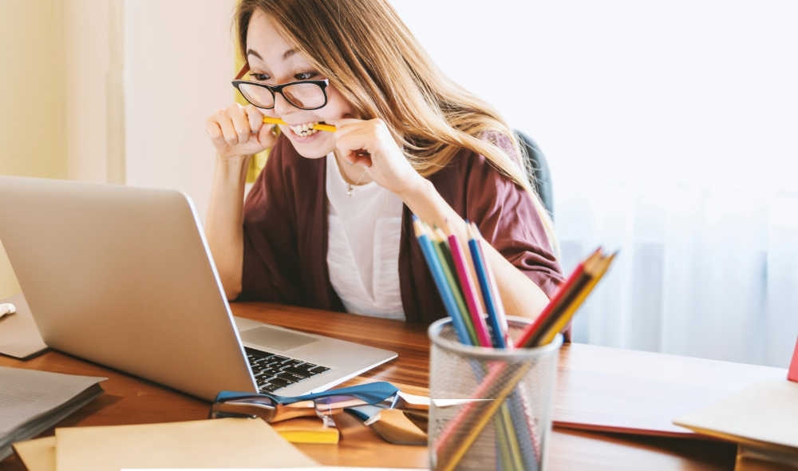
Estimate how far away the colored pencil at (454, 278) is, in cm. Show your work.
Edges: (434, 225), (476, 346)
Actual size across the line of sight ~ 8.0 cm
Size in pixels = sqrt((476 - 434)**2 + (346 - 225)**2) = 128 px
Focal length ~ 610 px
Depth = focal length * actual size / size in pixels = 610 * 8.0 / 128 = 38.1 cm
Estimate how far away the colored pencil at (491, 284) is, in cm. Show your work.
Edges: (473, 222), (507, 347)
Actual size across the line of sight ~ 8.5 cm
Size in pixels = sqrt((507 - 473)**2 + (347 - 222)**2) = 130 px
Depth = focal length * actual size / size in pixels = 610 * 8.5 / 130 = 39.9 cm
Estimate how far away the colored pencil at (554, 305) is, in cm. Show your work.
Edges: (601, 248), (521, 348)
Actual size across the line of sight ~ 7.2 cm
Size in pixels = sqrt((601 - 521)**2 + (348 - 248)**2) = 128 px
Depth = focal length * actual size / size in pixels = 610 * 7.2 / 128 = 34.3 cm
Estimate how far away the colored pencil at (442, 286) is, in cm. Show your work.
Edges: (416, 216), (470, 345)
Actual size across the line of sight ~ 8.6 cm
Size in pixels = sqrt((470 - 416)**2 + (345 - 216)**2) = 140 px
Depth = focal length * actual size / size in pixels = 610 * 8.6 / 140 = 37.5 cm
